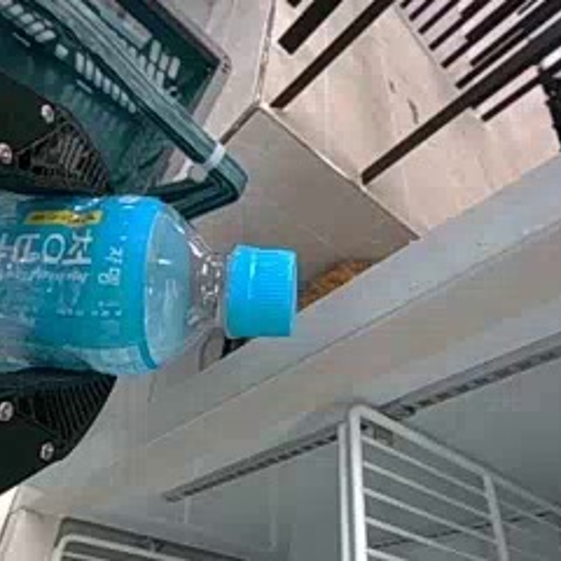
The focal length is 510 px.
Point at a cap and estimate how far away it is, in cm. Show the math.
Pixel: (260, 291)
Edge pixels: (260, 248), (260, 335)
Size in the image = 335 - 248 = 87 px
True size: about 3.2 cm
Depth = focal length * true size / size in the image = 510 * 3.2 / 87 = 18.8 cm
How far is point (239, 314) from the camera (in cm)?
18.5
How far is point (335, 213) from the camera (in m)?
1.188
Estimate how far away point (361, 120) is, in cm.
135.9
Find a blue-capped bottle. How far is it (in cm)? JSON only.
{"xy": [8, 274], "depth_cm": 17.1}
